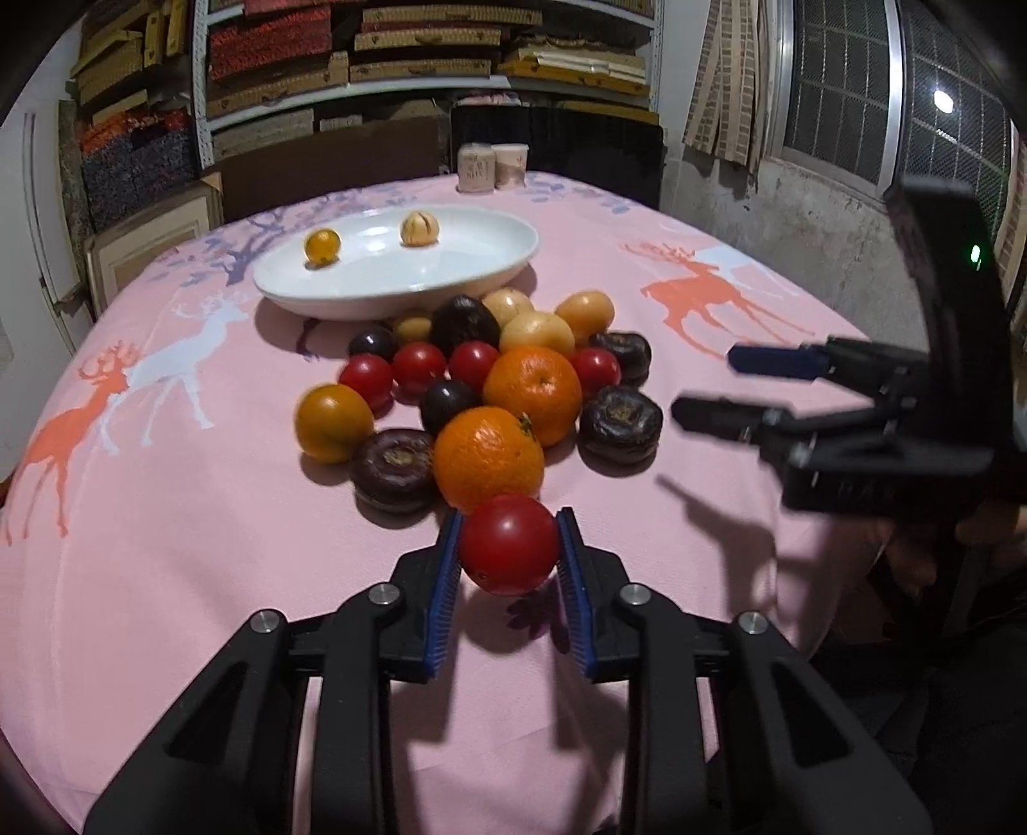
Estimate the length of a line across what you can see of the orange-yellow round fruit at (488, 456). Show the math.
True span ~ 4.1 cm
Edges: (433, 469), (539, 444)
Span in the image = sqrt((539 - 433)**2 + (469 - 444)**2) = 109 px
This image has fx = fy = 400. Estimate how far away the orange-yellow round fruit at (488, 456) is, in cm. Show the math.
Depth = focal length * true span / span in the image = 400 * 4.1 / 109 = 15.0 cm
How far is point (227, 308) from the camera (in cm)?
29.8
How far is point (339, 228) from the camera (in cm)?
37.2
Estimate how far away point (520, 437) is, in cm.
14.7
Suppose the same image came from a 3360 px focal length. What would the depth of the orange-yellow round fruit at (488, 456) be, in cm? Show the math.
Depth = focal length * true span / span in the image = 3360 * 4.1 / 109 = 126.4 cm
